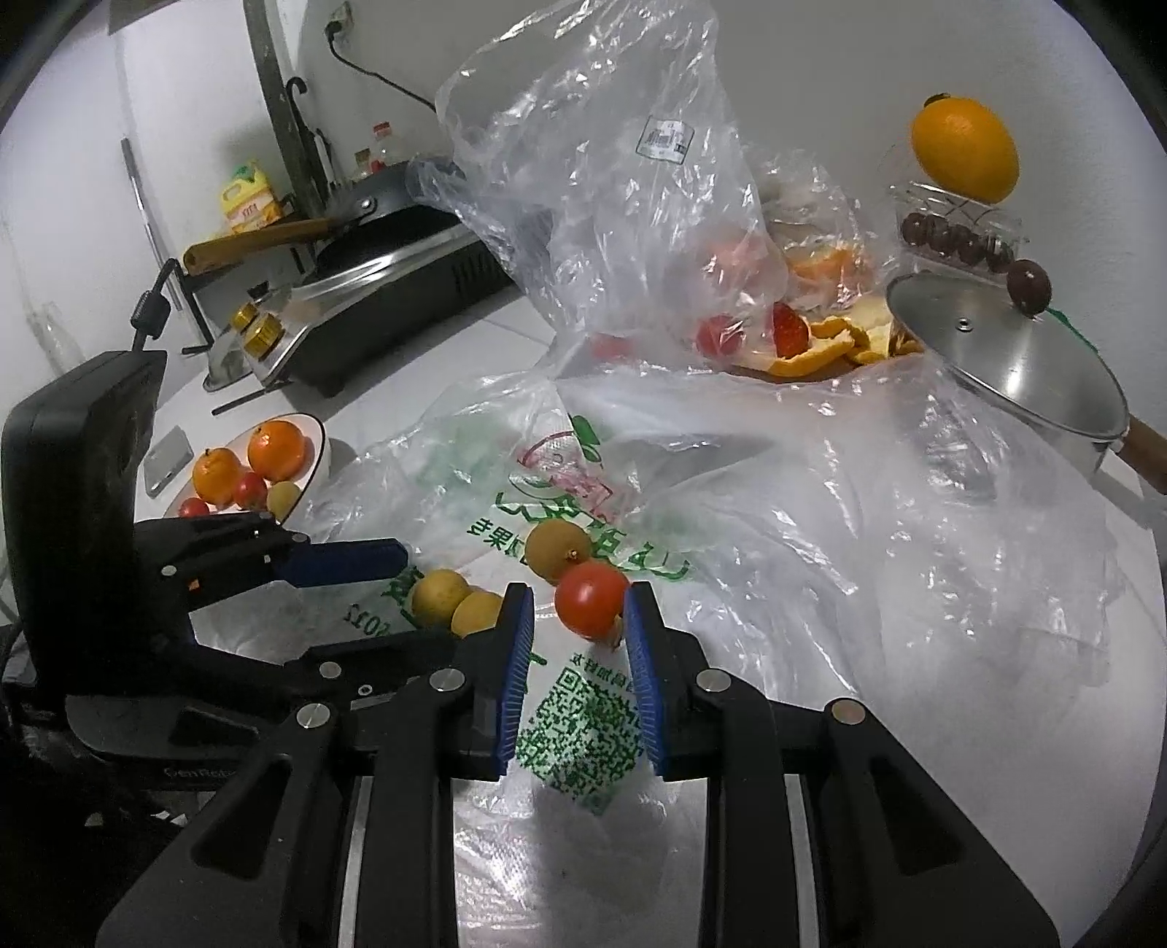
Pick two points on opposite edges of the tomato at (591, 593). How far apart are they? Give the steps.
Real size ≈ 2.8 cm
Edge pixels: (574, 631), (605, 562)
Size in the image = √((605 − 574)² + (631 − 562)²) = 76 px
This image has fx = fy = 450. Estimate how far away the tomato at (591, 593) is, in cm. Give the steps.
Distance from the camera = focal length × real size ÷ size in the image = 450 × 2.8 ÷ 76 = 16.6 cm
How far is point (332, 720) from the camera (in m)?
0.07
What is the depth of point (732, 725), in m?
0.07
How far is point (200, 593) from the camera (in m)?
0.12
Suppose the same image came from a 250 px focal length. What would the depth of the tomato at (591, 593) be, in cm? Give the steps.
Distance from the camera = focal length × real size ÷ size in the image = 250 × 2.8 ÷ 76 = 9.2 cm
